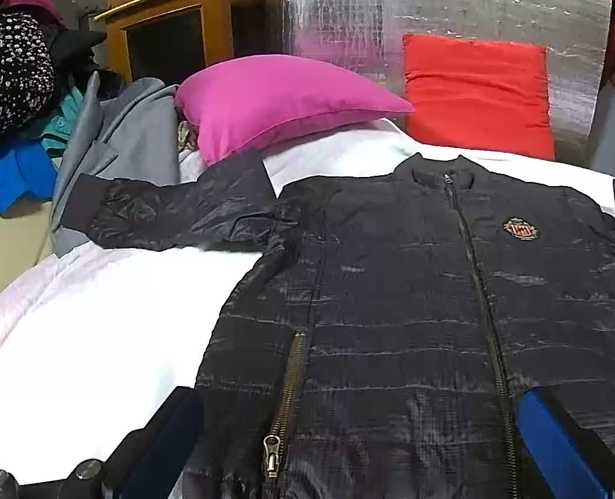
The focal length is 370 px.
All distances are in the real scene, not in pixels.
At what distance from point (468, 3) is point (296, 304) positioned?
98.1 cm

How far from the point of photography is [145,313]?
40.0cm

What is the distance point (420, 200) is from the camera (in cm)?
52.3

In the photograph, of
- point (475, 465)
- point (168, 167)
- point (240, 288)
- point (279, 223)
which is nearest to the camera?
point (475, 465)

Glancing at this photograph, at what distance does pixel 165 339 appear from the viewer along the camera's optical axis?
0.363 metres

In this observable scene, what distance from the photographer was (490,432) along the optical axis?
0.707 ft

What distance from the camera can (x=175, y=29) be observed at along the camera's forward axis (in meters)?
0.867

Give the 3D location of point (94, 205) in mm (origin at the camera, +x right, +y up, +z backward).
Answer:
(-374, 83, -567)

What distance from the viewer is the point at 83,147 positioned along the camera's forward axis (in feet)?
2.065

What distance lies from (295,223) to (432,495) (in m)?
0.340

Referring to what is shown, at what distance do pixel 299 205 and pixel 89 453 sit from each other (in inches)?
15.21

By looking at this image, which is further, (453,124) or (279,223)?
(453,124)

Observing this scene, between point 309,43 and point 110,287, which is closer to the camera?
point 110,287

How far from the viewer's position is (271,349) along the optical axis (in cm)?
32.1

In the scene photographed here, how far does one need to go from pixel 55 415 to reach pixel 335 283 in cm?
34.3

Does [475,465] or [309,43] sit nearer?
[475,465]

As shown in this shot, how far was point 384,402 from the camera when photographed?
25.2cm

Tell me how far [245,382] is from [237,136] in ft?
1.347

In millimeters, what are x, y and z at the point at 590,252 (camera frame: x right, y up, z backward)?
(362, 5, -377)

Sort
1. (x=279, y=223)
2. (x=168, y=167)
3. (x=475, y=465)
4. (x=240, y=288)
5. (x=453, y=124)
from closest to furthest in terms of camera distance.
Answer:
(x=475, y=465) → (x=240, y=288) → (x=279, y=223) → (x=168, y=167) → (x=453, y=124)

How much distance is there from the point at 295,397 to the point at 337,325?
0.280ft

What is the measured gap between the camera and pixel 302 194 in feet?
1.799

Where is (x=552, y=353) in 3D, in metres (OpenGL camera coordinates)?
(0.211, -0.088, -0.261)
